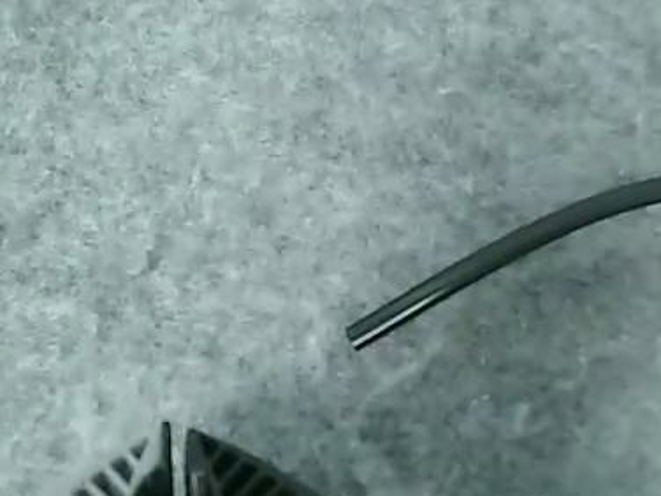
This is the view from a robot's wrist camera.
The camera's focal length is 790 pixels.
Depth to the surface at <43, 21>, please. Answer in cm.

18.2

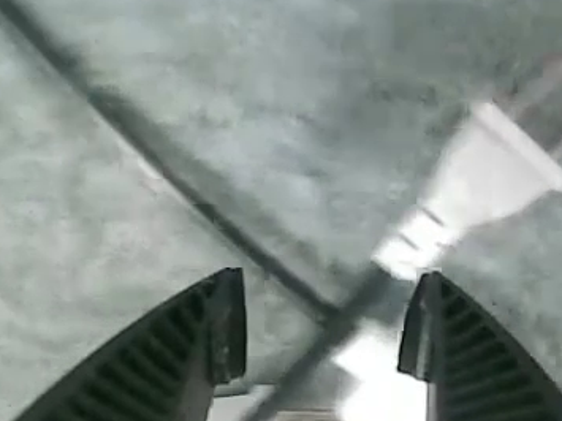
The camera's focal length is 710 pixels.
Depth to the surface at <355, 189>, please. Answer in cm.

15.2

